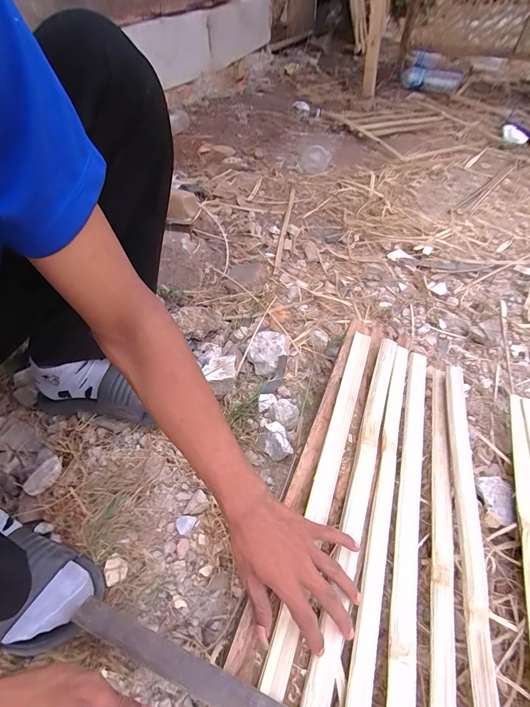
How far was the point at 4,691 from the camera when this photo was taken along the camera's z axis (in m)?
0.223

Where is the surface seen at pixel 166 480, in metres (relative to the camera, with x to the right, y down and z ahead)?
(-0.146, 0.188, 0.478)

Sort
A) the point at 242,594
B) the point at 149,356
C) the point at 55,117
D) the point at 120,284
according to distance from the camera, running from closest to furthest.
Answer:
the point at 55,117 → the point at 120,284 → the point at 149,356 → the point at 242,594

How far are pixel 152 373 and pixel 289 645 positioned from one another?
312mm

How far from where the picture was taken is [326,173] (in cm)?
127.1

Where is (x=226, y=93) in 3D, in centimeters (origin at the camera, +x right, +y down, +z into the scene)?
(-19.7, -128.8, 176.9)

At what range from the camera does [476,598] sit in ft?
1.201

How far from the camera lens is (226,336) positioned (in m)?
0.654

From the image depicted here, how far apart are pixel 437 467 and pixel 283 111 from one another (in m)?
1.903

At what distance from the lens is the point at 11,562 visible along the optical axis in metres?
0.300

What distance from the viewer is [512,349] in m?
0.728

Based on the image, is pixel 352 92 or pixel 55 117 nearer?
pixel 55 117

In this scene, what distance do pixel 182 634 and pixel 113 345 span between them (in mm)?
345

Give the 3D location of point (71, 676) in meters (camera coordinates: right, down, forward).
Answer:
(-0.152, 0.254, 0.242)

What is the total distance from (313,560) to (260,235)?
2.585 ft

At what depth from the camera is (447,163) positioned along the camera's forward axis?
4.935 feet

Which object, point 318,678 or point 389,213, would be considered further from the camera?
point 389,213

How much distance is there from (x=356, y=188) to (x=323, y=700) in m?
1.242

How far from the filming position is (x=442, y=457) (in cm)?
48.2

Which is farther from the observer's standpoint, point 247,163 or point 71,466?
point 247,163

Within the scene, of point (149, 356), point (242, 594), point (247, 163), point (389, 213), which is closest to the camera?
point (149, 356)

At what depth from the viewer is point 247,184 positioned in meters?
1.148

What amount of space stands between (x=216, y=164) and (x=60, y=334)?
1019 mm
